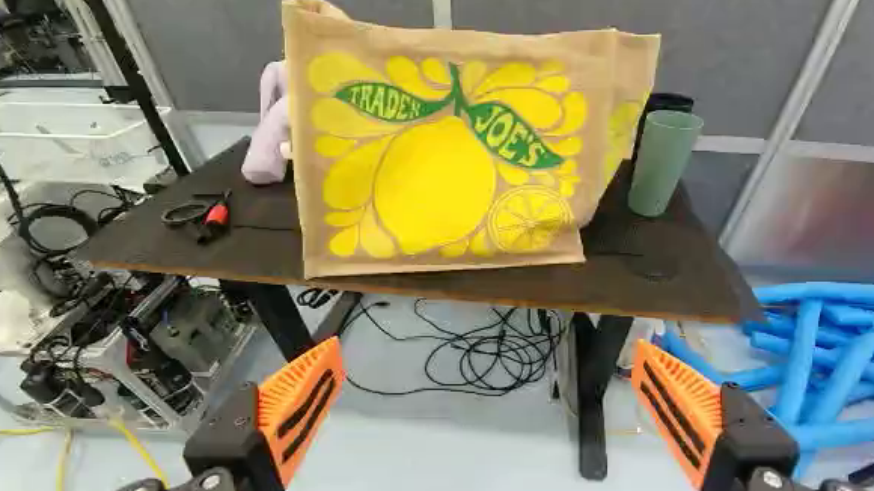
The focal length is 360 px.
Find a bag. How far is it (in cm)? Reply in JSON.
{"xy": [446, 187], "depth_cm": 51.3}
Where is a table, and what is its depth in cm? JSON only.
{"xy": [671, 294], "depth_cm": 53.3}
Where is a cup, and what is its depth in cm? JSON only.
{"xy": [663, 163], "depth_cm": 63.2}
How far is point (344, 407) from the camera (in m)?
1.055
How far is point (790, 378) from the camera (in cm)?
101.2
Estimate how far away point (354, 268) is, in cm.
53.4
